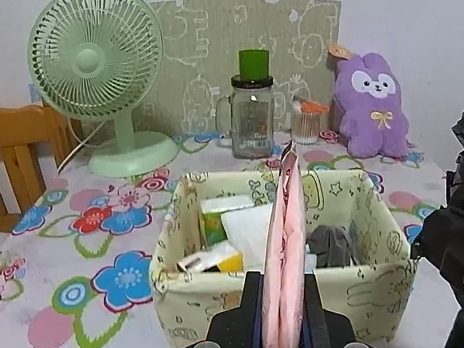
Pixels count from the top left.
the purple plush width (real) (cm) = 13
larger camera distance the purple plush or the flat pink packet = purple plush
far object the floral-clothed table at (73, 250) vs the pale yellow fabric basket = floral-clothed table
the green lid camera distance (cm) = 55
